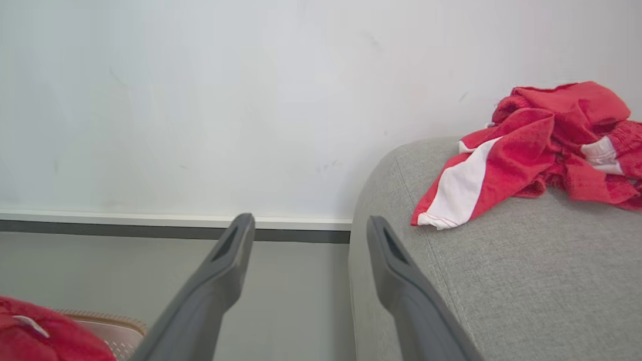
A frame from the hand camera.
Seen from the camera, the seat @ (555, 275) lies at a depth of 7.5 inches.
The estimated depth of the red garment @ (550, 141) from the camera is 10.3 inches.
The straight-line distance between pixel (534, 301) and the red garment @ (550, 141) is 6.1 inches.
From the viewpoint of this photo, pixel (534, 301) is 7.1 inches away.
